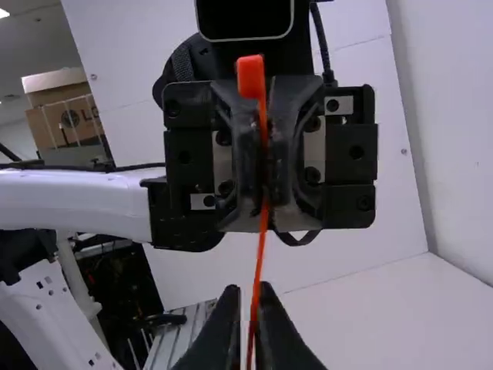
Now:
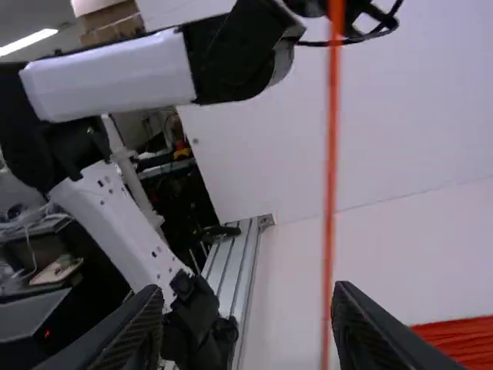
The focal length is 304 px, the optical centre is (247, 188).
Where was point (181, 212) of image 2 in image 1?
[121, 295]
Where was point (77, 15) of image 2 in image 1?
[26, 91]
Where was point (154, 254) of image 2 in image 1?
[91, 362]
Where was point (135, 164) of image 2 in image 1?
[73, 243]
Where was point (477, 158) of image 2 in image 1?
[401, 239]
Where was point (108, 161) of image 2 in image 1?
[51, 259]
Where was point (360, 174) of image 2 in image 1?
[302, 256]
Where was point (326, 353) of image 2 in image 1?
out of view
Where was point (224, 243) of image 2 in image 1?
[168, 333]
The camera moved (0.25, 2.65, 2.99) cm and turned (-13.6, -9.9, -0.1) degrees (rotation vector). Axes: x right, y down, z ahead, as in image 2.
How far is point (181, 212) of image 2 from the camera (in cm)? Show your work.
Same point in image 1: (121, 295)
Lens distortion: small
With the camera's turn undone = (121, 295) rotated by (13.6, 9.9, 0.1) degrees = (184, 215)
Disparity in x = 184 − 181 = 3 px, too small to triangulate
Estimated depth ≈ 188.1 cm
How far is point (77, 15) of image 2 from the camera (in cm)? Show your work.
Same point in image 1: (26, 91)
Lens distortion: small
With the camera's turn undone = (26, 91) rotated by (13.6, 9.9, 0.1) degrees = (80, 19)
Disparity in y = 19 − 15 = 4 px, too small to triangulate
Estimated depth ≈ 251.6 cm
